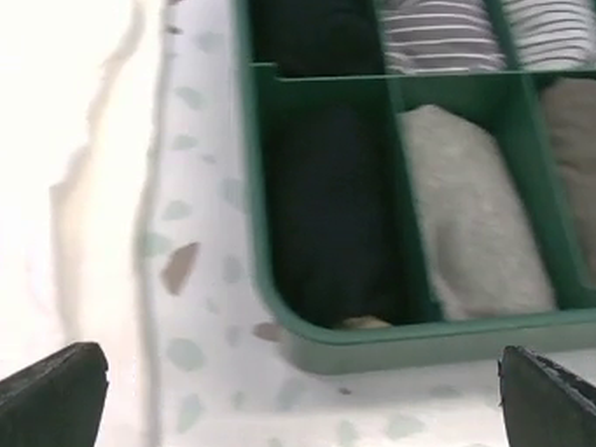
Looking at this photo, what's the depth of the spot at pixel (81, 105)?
32.8 cm

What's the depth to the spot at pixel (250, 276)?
31.7 cm

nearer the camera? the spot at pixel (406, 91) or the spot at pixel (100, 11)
the spot at pixel (406, 91)

